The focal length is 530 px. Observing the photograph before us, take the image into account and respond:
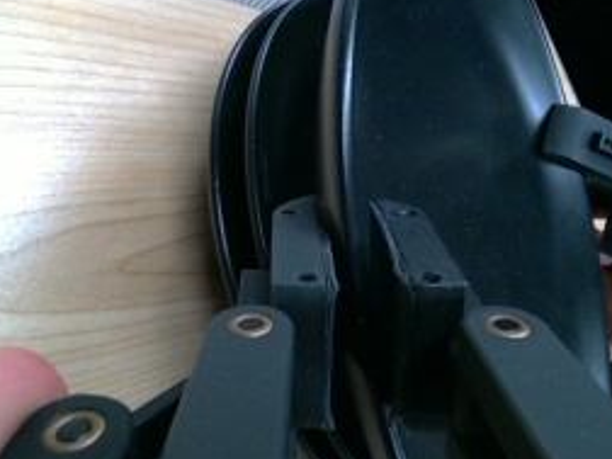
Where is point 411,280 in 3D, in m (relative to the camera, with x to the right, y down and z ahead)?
(0.015, 0.007, 0.076)

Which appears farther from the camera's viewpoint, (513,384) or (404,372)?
(404,372)

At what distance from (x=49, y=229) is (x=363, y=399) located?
0.289ft

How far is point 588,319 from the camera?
0.221m

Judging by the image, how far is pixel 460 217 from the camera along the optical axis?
0.173m

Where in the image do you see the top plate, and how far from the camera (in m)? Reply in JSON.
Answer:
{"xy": [452, 105], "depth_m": 0.178}

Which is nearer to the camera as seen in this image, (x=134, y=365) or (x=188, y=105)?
(x=134, y=365)

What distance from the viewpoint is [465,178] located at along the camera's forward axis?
0.177 m

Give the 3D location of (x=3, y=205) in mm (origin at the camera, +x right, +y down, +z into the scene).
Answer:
(-72, -6, 123)

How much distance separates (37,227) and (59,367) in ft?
0.112

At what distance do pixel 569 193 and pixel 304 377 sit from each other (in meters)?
0.197

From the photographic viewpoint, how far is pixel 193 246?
159mm

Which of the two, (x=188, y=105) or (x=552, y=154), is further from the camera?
(x=552, y=154)

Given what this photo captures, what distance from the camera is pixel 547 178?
223 millimetres

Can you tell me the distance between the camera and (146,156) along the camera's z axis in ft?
0.514

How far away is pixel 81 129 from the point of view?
0.144 meters

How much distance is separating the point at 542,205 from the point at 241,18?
0.143 meters

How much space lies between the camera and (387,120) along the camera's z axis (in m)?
0.148
